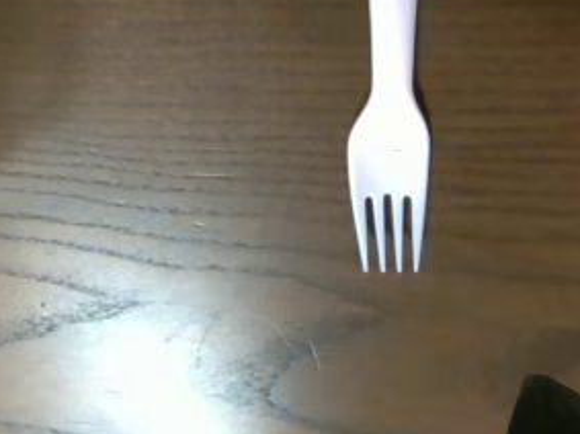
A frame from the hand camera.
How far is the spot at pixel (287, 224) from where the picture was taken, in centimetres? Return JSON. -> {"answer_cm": 23.0}
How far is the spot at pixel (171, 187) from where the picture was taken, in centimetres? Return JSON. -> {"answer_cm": 22.6}
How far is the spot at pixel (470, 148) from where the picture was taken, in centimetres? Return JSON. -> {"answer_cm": 22.4}
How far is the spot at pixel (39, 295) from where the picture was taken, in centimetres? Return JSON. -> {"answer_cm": 23.7}
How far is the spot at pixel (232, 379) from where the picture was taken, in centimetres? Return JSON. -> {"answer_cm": 24.8}
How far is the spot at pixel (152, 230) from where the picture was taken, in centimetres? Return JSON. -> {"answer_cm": 23.1}
